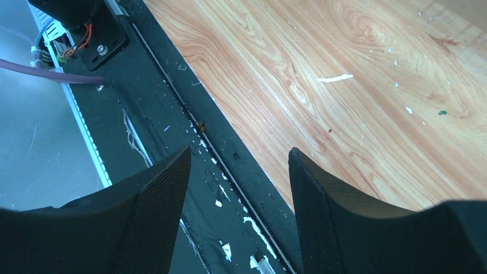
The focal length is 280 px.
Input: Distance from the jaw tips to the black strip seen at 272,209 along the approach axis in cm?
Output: 2.1
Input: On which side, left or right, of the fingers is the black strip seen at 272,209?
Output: right
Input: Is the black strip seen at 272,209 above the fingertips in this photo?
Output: no
